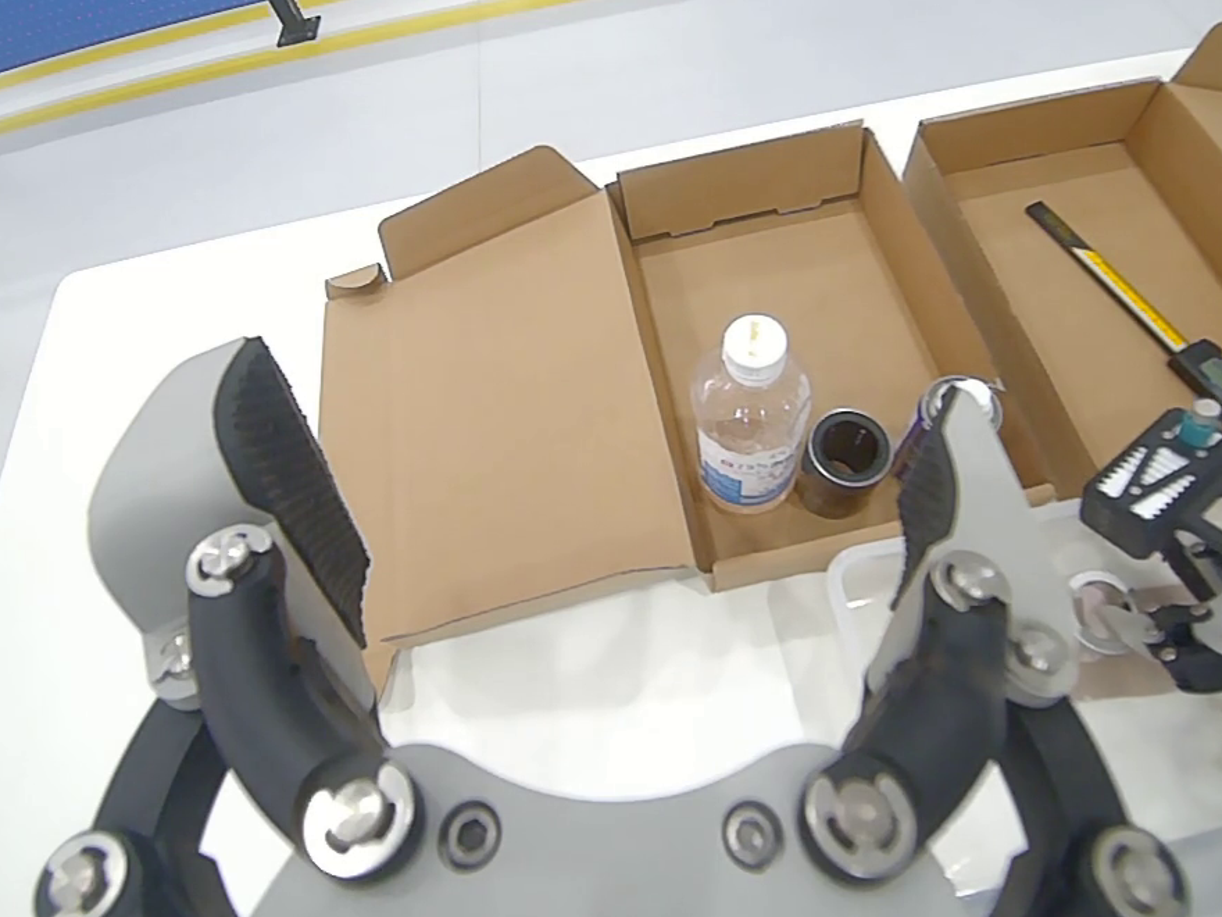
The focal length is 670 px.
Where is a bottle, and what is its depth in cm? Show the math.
Pixel: (753, 393)
Endpoints: (696, 421), (810, 405)
Size in pixels = sqrt((810 - 696)^2 + (421 - 405)^2) = 115 px
True size: about 6.2 cm
Depth = focal length * true size / size in pixels = 670 * 6.2 / 115 = 36.1 cm
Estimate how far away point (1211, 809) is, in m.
0.349
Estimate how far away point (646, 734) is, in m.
0.406
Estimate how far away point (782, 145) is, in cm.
52.8
